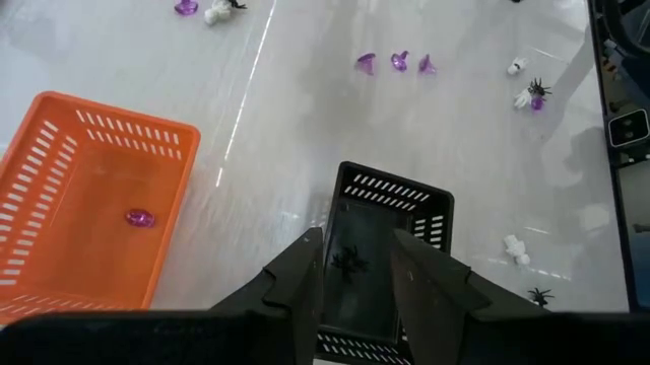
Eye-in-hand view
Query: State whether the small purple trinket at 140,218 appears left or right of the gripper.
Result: left
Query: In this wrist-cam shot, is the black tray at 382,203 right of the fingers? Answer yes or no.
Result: yes
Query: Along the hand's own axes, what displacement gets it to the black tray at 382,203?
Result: 1.7 inches to the right / 2.9 inches down / 8.3 inches forward
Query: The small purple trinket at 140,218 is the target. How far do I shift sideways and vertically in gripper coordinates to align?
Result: 6.6 inches to the left / 2.5 inches down
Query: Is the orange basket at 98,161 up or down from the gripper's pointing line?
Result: down
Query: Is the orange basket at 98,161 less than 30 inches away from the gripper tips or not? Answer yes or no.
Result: yes
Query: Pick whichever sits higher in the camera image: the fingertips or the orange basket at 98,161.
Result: the orange basket at 98,161
